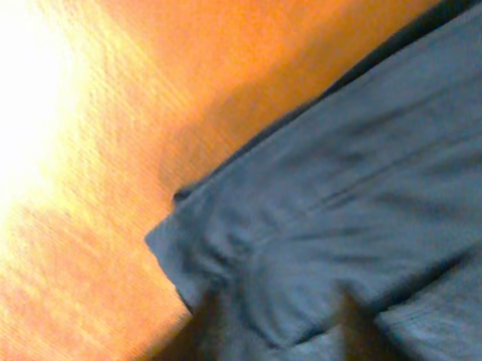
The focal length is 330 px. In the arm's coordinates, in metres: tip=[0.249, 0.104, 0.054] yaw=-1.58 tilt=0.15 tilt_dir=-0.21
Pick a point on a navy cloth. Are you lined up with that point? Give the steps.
Navy cloth: pixel (435, 164)
Where the gripper would land: (277, 211)
Gap right in the picture ~ 0.075 m
Gap up in the picture ~ 0.023 m
Picture right, in the arm's axes = (cos(yaw), sin(yaw)) = (cos(-1.58), sin(-1.58)) = (-0.009, -1.000)
Picture up, in the arm's axes = (-sin(yaw), cos(yaw)) = (1.000, -0.009)
Move = gap right * picture right + gap up * picture up = 0.075 * (-0.009, -1.000) + 0.023 * (1.000, -0.009) = (0.022, -0.075) m
New position = tip + move = (0.249, 0.104) + (0.022, -0.075) = (0.271, 0.029) m
Length of the move = sqrt(0.022**2 + (-0.075)**2) = 0.078 m
Lined up (within 0.02 m)? 0.078 >= 0.02, so no
